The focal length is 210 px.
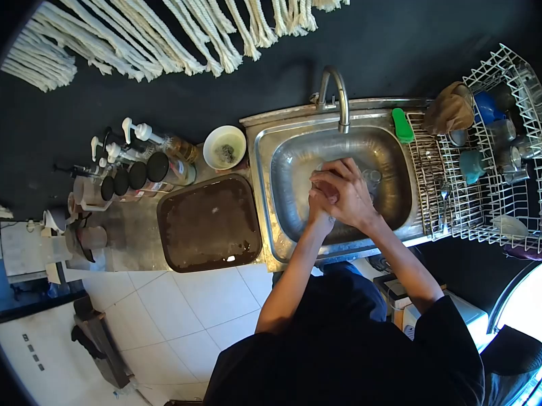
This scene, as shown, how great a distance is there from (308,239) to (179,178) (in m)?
0.55

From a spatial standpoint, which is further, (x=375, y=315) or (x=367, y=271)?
(x=367, y=271)

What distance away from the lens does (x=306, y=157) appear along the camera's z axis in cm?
76.6

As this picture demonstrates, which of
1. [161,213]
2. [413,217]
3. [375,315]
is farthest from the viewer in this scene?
[161,213]

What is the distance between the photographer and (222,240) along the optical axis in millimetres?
695

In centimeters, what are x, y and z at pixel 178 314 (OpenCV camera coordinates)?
(-85.8, 98.8, 154.0)

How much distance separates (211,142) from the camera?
2.248 feet

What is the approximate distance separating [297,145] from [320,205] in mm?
384

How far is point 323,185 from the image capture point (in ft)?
1.24

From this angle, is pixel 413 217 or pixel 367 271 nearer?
pixel 413 217

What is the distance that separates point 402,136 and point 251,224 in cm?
58.7

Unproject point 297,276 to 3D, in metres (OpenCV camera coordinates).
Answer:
(0.050, 0.140, 0.374)

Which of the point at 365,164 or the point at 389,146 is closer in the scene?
the point at 389,146

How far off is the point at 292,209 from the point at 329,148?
271 millimetres

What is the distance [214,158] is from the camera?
67.4cm

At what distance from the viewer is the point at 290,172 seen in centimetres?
75.4

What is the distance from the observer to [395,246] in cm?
32.8

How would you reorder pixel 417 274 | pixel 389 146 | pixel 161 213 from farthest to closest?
pixel 161 213 > pixel 389 146 > pixel 417 274

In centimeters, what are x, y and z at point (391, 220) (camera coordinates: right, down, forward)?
(46.1, 6.7, 69.8)

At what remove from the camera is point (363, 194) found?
35.1 centimetres

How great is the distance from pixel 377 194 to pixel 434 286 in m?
0.50

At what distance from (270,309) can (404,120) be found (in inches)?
26.73

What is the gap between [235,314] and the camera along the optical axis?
142.3 centimetres
